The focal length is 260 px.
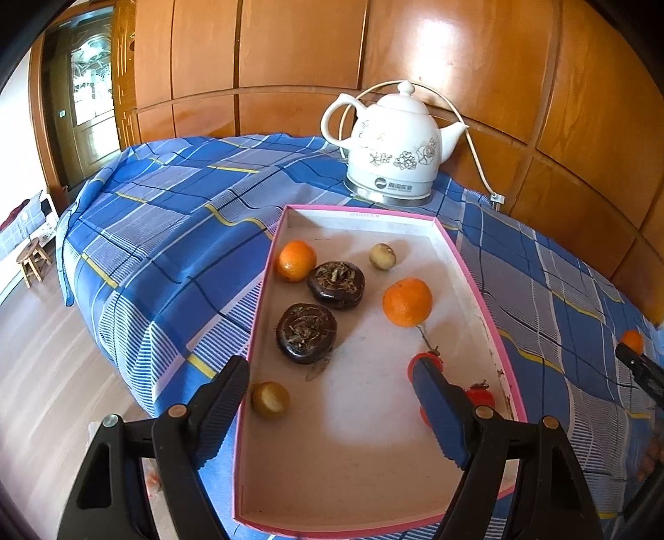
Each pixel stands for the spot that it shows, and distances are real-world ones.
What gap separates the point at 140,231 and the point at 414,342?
37.5cm

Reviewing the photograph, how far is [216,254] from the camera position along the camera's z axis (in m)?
0.23

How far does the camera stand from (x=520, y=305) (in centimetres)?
24.2

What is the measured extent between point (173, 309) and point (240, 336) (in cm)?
6.0

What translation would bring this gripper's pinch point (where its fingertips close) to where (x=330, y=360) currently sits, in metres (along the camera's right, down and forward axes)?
(0.001, 0.017, 0.051)

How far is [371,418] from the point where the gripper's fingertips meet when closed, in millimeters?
62

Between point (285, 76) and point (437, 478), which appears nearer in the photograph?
point (437, 478)

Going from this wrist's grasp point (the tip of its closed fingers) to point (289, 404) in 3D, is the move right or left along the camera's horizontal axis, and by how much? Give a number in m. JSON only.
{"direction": "left", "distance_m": 0.026}

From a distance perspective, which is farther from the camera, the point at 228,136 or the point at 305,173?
the point at 228,136

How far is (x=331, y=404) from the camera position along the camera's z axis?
15.8 cm

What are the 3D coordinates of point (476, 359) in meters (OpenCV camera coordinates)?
(0.125, 0.060, 0.186)

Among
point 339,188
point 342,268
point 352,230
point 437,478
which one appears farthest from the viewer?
point 339,188

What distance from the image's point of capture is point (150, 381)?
0.15 meters

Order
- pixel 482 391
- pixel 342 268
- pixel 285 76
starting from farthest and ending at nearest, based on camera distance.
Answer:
pixel 285 76
pixel 342 268
pixel 482 391

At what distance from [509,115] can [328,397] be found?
0.56 m

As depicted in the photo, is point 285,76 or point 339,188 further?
point 285,76

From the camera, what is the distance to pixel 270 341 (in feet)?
0.61

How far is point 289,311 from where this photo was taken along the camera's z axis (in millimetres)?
183

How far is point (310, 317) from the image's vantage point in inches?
6.99

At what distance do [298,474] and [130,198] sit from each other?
1.739 feet

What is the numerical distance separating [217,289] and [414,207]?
307mm

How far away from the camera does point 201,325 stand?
0.626ft

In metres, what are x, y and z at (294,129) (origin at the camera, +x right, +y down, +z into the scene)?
(-0.092, -0.417, 0.565)

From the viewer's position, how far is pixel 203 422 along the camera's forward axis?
2.55 inches

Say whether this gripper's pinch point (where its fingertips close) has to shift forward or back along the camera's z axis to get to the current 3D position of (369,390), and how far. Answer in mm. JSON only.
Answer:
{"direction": "forward", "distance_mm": 36}

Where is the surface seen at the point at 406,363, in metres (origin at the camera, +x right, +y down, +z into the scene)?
(0.058, 0.056, 0.183)

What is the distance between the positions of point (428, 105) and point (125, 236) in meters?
0.59
